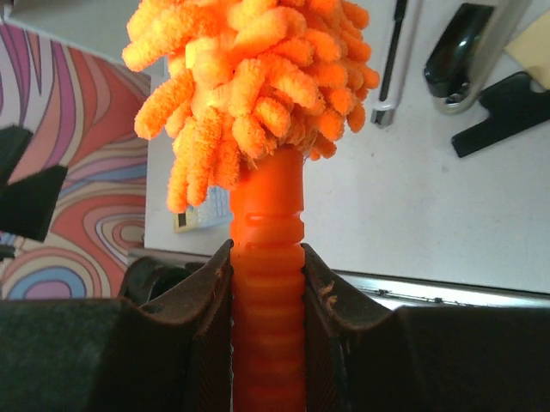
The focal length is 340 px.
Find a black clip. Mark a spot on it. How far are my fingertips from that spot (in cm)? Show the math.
Where the fingertips would meet: at (270, 249), depth ≈ 14.9 cm
Black clip: at (516, 107), depth ≈ 26.8 cm
Ahead = object depth - fingertip depth = 26.8 - 14.9 = 11.9 cm
Right of the fingertips ≈ 19.4 cm
Down from the fingertips ≈ -9.8 cm
Distance = √(ahead² + right² + down²) = √(11.9² + 19.4² + (-9.8)²) = 24.8 cm
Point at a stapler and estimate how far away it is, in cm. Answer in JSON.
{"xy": [462, 59], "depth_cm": 25.9}
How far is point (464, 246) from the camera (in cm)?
29.6
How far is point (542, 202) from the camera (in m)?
0.262
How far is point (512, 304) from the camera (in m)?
0.271
